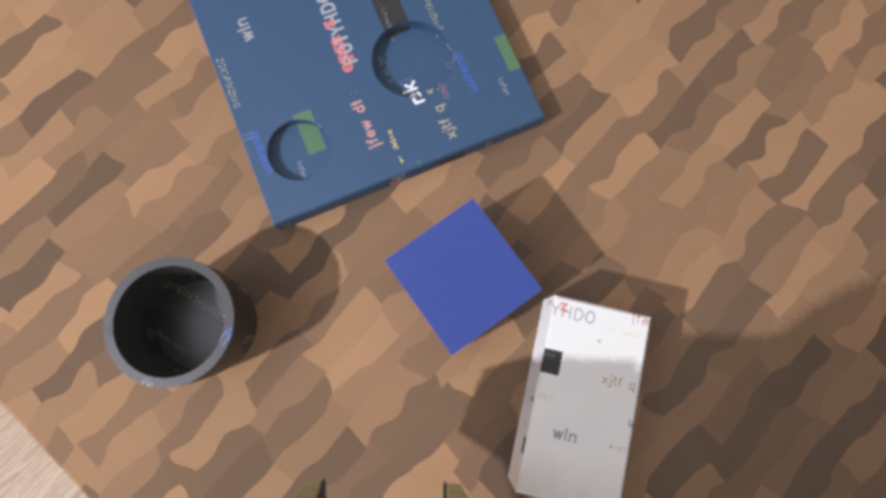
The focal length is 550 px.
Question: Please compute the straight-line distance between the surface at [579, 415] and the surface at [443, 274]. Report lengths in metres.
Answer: 0.057

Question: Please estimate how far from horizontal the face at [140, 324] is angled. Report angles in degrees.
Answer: 85

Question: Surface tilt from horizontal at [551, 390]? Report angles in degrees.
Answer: 0

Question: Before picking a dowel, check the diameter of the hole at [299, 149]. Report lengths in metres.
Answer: 0.022

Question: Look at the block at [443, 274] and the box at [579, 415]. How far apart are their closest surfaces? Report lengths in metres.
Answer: 0.005

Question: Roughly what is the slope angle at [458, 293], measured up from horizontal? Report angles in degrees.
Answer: 0

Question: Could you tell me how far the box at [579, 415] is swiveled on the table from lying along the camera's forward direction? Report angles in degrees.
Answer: 12

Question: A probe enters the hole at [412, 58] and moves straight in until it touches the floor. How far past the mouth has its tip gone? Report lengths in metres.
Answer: 0.005

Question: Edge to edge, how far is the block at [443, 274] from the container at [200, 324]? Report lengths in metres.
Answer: 0.045

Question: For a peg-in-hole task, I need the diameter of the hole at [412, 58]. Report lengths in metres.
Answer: 0.029

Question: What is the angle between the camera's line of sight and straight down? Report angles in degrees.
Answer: 10

